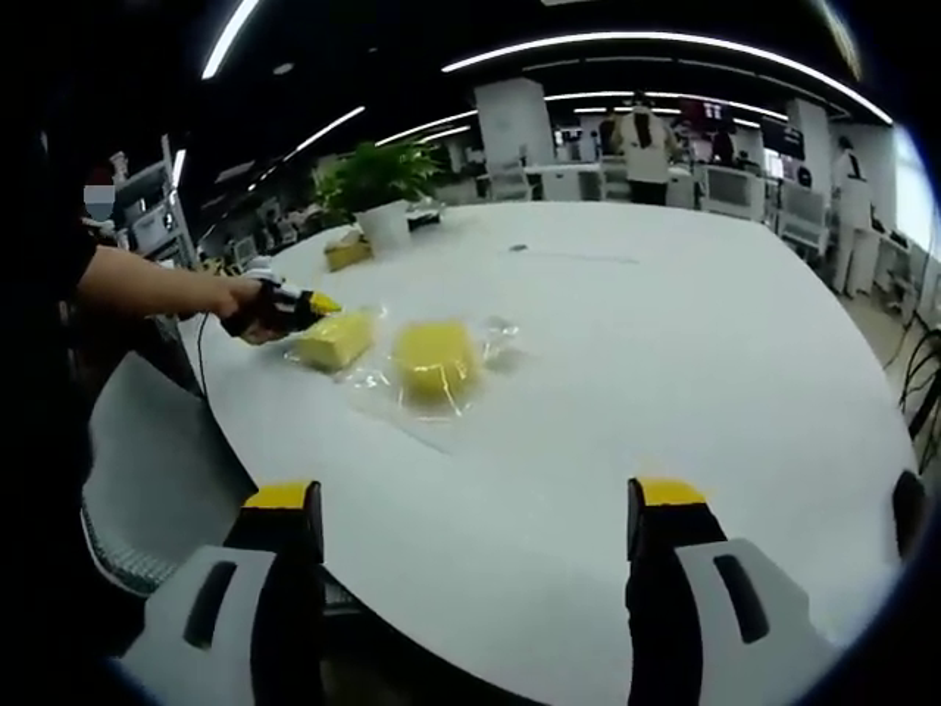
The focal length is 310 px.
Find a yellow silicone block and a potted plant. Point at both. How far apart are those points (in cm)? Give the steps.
Yellow silicone block: at (435, 356), depth ≈ 27.9 cm
Potted plant: at (371, 187), depth ≈ 73.2 cm
Gap across the image ≈ 50.4 cm
Depth gap = 73.2 - 27.9 = 45.3 cm
Distance = sqrt(gap across the image^2 + depth gap^2) = sqrt(50.4^2 + 45.3^2) = 67.8 cm
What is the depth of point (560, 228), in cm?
69.2
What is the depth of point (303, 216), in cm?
438.2
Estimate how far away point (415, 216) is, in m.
1.001
